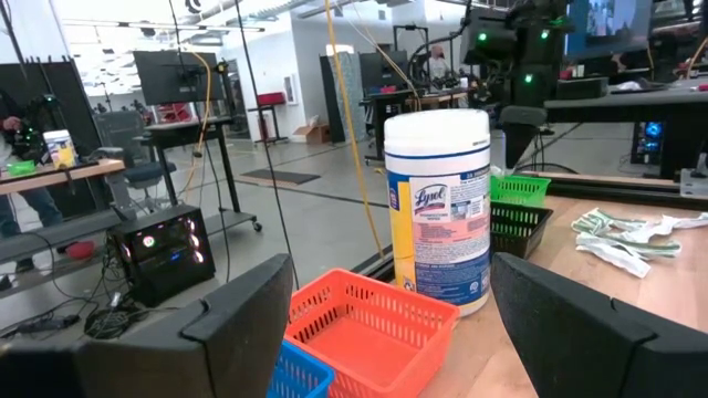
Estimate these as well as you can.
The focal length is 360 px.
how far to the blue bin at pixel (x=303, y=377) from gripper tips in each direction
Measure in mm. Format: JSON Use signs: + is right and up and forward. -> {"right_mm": -51, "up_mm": -161, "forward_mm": 112}
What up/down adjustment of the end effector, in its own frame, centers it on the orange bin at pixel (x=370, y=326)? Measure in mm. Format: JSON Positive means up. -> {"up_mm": -198}
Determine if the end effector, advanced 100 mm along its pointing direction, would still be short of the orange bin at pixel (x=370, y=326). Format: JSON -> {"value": true}
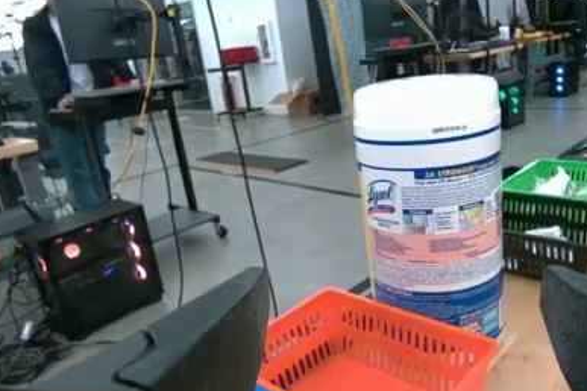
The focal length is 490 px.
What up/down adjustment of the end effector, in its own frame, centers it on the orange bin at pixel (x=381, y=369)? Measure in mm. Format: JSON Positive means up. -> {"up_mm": -196}
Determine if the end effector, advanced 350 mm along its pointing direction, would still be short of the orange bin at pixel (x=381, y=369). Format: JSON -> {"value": false}
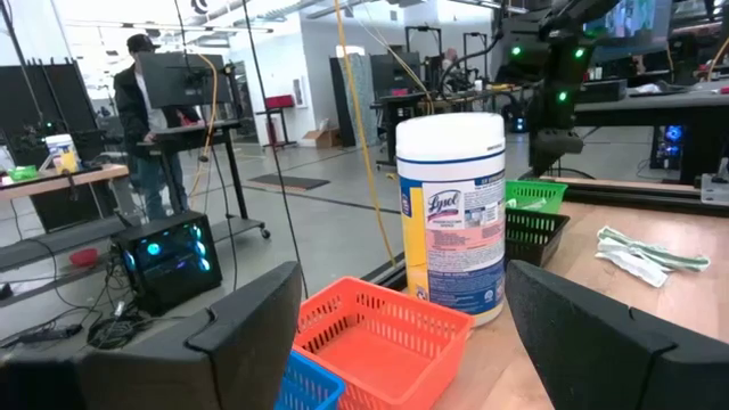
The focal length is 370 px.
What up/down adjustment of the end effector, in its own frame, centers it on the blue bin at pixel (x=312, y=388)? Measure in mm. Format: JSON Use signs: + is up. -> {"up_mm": -161}
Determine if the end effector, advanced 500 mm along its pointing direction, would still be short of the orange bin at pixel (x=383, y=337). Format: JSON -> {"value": false}
